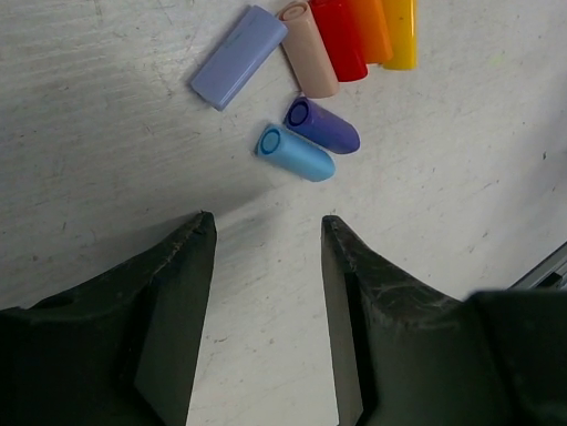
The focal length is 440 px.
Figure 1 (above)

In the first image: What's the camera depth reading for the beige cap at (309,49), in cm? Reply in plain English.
13.6 cm.

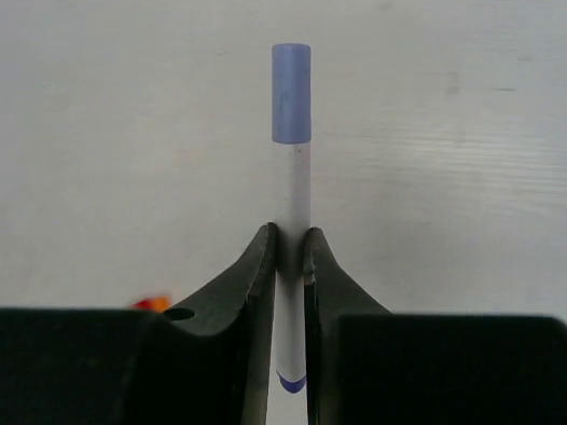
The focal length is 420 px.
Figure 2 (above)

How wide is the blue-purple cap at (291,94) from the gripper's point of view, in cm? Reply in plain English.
1.2 cm

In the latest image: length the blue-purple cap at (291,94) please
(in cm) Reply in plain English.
Probably 3.0 cm.

